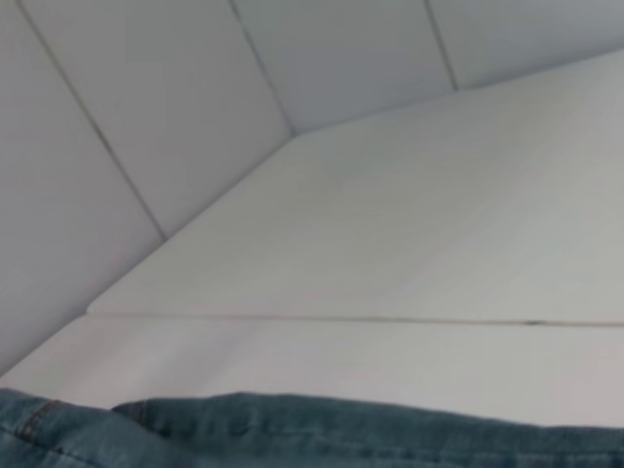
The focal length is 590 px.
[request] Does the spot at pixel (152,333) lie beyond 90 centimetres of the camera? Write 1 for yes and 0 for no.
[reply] 0
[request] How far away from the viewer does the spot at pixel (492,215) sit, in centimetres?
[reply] Close to 57.4 centimetres.
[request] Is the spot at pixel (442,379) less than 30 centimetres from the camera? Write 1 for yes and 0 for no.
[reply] 0
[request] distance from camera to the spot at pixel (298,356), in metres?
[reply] 0.517 metres or so.
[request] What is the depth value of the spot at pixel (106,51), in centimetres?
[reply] Around 90.9 centimetres.
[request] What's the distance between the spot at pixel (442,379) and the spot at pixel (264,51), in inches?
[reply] I get 32.1 inches.
